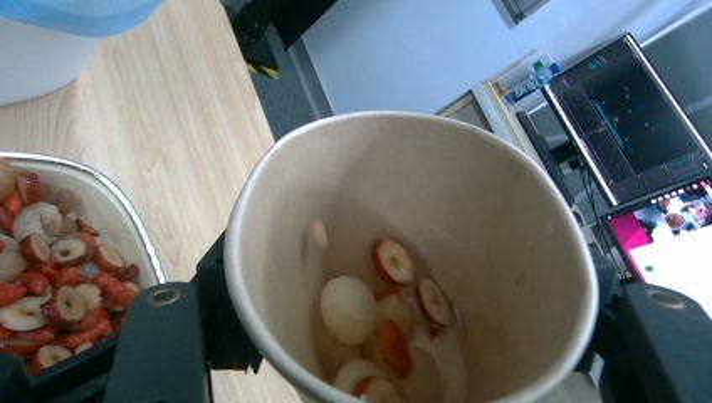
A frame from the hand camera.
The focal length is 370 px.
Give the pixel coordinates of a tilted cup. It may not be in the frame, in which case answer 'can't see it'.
412,259

